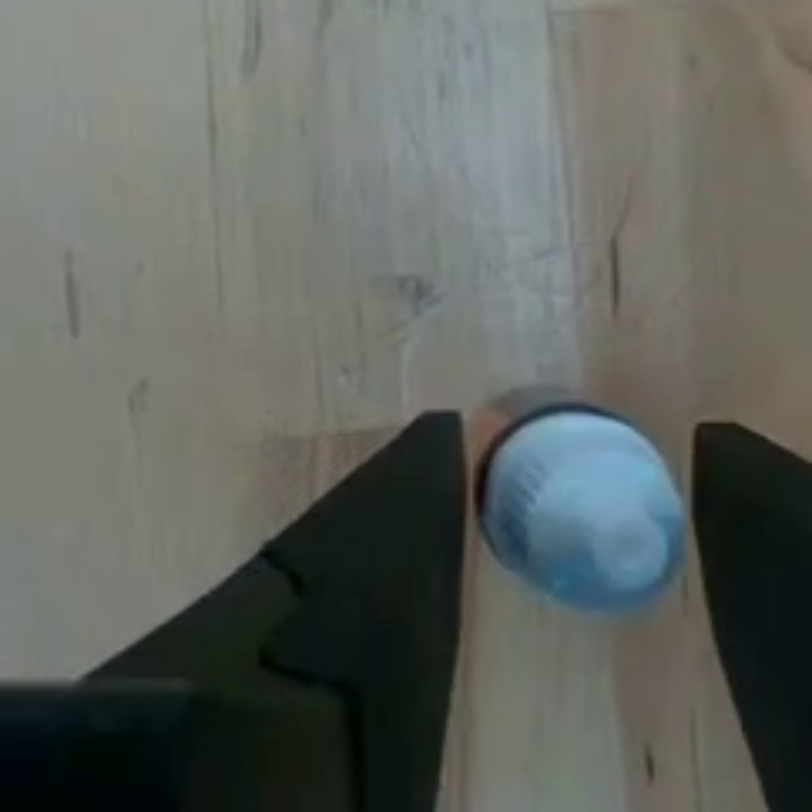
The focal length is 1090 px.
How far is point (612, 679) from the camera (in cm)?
13.0
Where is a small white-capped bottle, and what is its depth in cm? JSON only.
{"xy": [582, 501], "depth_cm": 9.4}
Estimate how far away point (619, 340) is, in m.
0.131
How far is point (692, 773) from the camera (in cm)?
13.0
